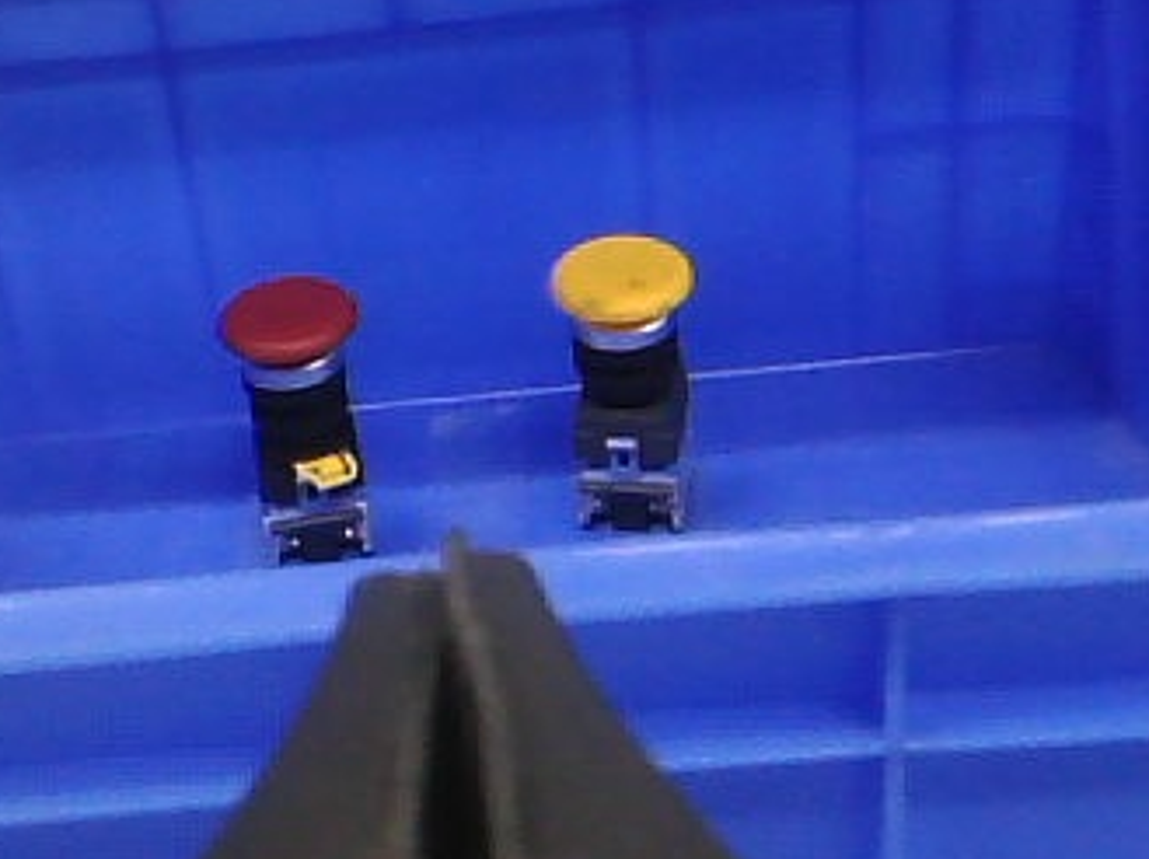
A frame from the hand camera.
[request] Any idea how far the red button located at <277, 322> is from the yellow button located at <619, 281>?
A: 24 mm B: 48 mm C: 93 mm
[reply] C
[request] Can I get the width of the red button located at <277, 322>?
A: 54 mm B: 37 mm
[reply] B
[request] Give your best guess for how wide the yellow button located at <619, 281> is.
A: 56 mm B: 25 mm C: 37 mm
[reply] C
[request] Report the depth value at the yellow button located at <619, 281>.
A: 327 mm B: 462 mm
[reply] B
